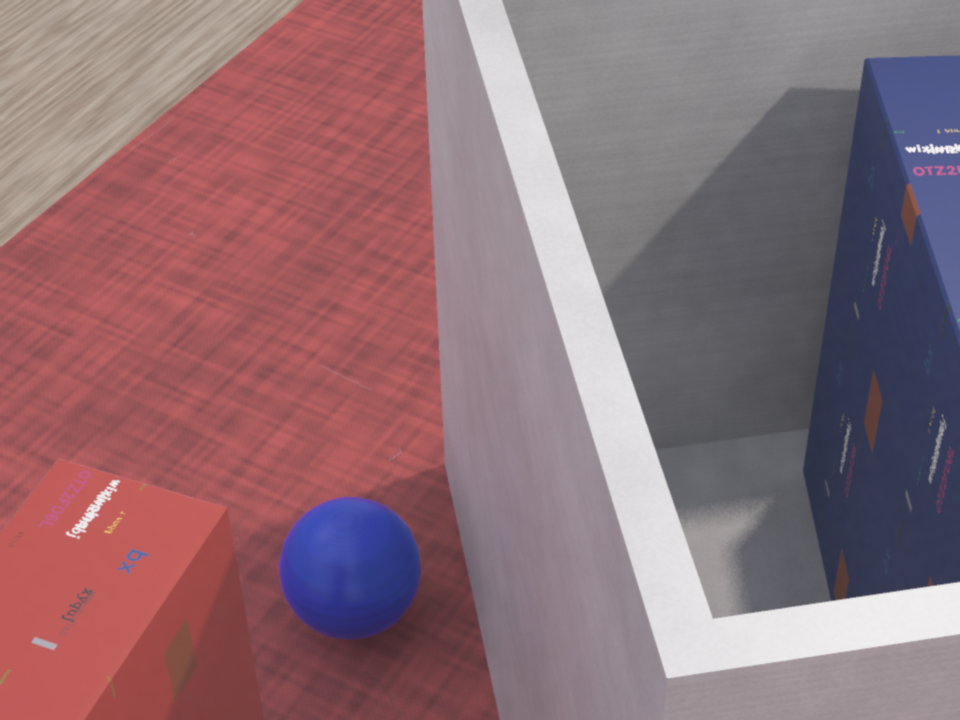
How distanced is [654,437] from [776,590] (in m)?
0.071

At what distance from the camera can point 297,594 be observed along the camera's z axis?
51.9 cm

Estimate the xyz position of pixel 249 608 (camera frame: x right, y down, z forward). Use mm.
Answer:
(-72, 78, 550)

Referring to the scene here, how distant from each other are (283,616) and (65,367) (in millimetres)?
145

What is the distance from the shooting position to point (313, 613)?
51.8 cm

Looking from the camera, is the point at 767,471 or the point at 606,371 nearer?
the point at 606,371

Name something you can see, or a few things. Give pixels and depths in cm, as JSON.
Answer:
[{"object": "ball", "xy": [350, 568], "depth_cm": 51.2}]

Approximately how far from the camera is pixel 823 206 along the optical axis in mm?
534

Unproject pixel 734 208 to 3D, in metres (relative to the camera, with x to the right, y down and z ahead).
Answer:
(0.076, -0.045, 0.528)

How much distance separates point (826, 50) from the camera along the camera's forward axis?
1.624 ft

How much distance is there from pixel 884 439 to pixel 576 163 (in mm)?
118

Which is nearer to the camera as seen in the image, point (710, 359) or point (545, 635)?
point (545, 635)

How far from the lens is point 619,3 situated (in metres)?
0.473

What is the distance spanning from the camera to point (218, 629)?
356 mm

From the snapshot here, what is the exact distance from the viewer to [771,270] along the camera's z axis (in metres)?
0.548

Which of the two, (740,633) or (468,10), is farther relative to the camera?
(468,10)

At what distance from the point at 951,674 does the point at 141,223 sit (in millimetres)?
484

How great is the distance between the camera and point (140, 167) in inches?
28.43
